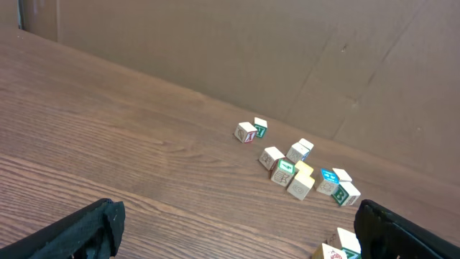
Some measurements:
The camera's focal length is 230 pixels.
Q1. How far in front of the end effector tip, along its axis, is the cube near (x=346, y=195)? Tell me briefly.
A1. 241 millimetres more.

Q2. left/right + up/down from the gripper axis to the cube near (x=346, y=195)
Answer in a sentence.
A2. It's 200 millimetres right and 206 millimetres down in the gripper's frame.

